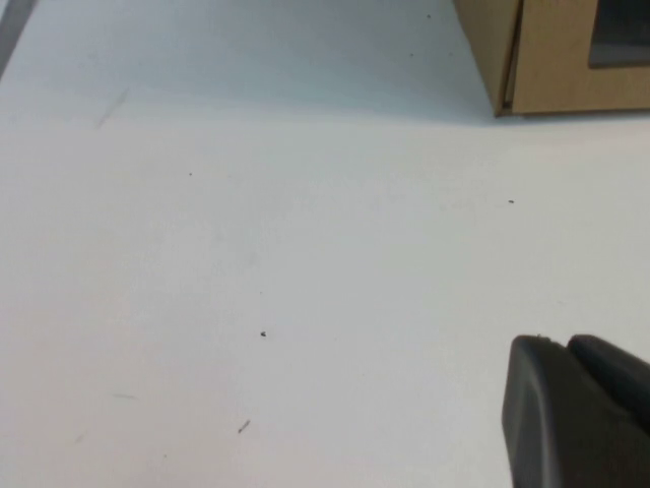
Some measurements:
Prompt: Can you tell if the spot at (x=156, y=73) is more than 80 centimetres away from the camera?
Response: No

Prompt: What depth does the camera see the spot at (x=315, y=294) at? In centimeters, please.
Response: 30.3 centimetres

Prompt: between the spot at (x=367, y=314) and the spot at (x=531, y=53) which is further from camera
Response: The spot at (x=531, y=53)

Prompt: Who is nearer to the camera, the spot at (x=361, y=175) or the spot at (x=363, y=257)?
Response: The spot at (x=363, y=257)

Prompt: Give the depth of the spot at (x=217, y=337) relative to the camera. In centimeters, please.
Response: 28.7 centimetres

